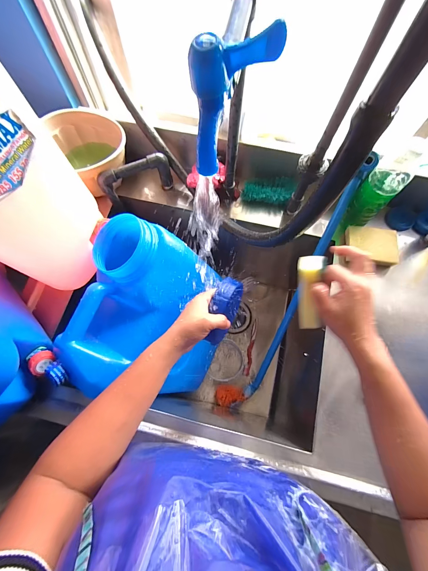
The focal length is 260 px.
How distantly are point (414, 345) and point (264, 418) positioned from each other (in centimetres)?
45.6

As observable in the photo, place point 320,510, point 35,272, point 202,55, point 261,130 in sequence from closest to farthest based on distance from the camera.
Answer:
point 202,55, point 320,510, point 35,272, point 261,130

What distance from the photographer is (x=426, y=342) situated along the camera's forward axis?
0.496 metres

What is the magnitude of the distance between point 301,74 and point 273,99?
71 mm

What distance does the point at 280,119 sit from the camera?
0.617 m

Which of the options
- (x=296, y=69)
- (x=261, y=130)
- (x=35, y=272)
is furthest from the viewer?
(x=261, y=130)

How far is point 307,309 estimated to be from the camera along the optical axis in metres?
0.397

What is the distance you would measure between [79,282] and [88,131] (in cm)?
34.9

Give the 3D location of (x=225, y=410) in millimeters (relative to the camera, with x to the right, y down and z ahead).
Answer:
(34, 364, 745)

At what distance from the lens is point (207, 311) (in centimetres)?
39.4

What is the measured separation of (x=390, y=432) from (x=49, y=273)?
22.14 inches

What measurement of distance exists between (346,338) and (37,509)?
0.390m

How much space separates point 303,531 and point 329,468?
11.31 inches

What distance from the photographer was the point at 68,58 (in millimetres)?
520

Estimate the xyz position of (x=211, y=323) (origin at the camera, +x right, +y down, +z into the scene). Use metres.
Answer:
(-0.003, 0.056, 0.369)

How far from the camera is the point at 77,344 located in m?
0.420

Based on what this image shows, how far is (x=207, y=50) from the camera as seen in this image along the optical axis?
0.554ft

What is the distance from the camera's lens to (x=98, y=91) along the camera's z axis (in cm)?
62.3

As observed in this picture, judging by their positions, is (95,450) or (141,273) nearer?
(95,450)

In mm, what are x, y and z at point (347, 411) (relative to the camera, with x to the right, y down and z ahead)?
(241, 227, 459)

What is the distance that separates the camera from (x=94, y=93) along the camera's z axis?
61.0 cm

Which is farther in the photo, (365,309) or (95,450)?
(365,309)
